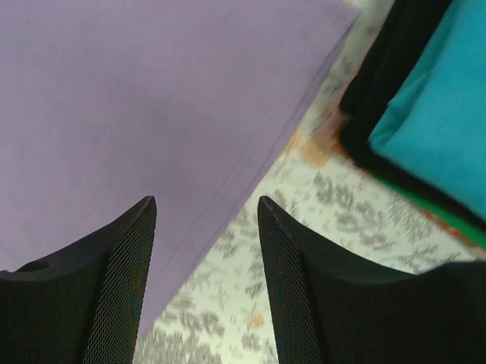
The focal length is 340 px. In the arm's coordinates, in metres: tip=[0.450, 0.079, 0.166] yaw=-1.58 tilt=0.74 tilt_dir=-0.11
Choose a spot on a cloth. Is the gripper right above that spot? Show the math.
Cloth: at (429, 132)
Going straight down, the gripper lands at: (193, 158)
Error right in the image ≈ 0.138 m
Error up in the image ≈ 0.028 m
Image right, in the arm's axes = (cos(yaw), sin(yaw)) = (cos(-1.58), sin(-1.58)) = (-0.009, -1.000)
Image up, in the arm's axes = (-sin(yaw), cos(yaw)) = (1.000, -0.009)
Move = error right · image right + error up · image up = 0.138 · (-0.009, -1.000) + 0.028 · (1.000, -0.009) = (0.027, -0.138) m
Target = tip + move = (0.450, 0.079) + (0.027, -0.138) = (0.477, -0.059) m
Length of the move = √(0.027² + (-0.138)²) = 0.141 m
Lined up (within 0.02 m)? 0.141 ≥ 0.02, so no
